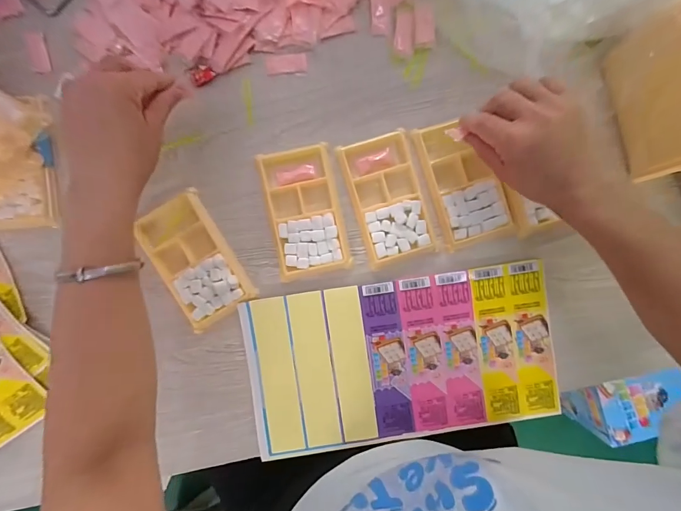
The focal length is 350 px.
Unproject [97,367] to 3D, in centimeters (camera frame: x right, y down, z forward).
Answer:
(-17.7, 8.2, 26.5)

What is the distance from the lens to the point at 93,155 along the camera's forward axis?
0.292 meters

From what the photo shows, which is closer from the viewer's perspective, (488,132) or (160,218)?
(488,132)

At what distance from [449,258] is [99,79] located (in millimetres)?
354

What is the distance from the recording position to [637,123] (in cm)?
35.4

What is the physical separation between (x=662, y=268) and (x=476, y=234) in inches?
6.18

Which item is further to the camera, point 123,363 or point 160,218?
point 160,218

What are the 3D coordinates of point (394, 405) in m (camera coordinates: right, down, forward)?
(0.060, 0.166, 0.381)

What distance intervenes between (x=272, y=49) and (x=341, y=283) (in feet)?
0.858

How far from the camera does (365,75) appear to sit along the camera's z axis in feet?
1.307

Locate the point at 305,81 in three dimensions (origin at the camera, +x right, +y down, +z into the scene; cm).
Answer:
(-3.6, -18.8, 39.5)

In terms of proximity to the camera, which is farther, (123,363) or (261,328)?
(261,328)

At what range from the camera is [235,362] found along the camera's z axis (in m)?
0.395

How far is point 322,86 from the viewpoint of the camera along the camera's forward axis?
397mm

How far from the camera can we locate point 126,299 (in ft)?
0.984

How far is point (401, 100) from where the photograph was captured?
39.4 centimetres

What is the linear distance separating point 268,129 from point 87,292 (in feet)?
0.751

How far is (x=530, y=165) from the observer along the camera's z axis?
0.294 meters

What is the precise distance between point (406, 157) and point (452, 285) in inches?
5.76

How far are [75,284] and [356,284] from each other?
0.242 meters

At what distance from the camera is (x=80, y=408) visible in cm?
25.6
